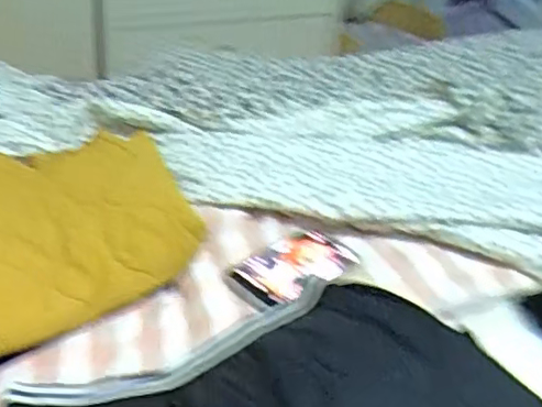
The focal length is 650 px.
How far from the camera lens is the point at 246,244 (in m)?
0.816

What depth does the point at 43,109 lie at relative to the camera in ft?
3.118

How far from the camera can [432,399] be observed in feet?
1.568

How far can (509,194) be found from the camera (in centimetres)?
87.6

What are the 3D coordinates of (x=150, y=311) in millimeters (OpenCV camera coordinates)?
(-129, 116, 691)

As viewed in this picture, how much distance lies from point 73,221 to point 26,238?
53 millimetres

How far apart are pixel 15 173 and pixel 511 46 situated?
1.091m

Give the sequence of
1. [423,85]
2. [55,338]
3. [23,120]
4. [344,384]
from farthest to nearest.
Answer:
[423,85]
[23,120]
[55,338]
[344,384]

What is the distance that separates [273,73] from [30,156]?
52.7 centimetres

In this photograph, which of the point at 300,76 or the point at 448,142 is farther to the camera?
the point at 300,76

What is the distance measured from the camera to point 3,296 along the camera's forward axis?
0.626 metres

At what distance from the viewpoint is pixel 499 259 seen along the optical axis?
827 millimetres

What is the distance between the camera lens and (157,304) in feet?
2.329

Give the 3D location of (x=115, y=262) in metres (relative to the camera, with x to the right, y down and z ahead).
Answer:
(-0.168, 0.064, 0.696)

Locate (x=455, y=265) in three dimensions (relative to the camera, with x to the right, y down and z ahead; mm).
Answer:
(216, 73, 837)

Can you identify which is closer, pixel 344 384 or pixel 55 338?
pixel 344 384

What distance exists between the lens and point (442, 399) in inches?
18.83

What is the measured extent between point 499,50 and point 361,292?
1024 millimetres

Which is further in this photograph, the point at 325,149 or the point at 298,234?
the point at 325,149

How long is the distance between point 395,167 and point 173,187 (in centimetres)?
31.7

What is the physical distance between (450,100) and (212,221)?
0.484 meters

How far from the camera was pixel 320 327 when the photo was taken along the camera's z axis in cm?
56.3

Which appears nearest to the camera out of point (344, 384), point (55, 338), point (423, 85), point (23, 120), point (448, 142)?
point (344, 384)
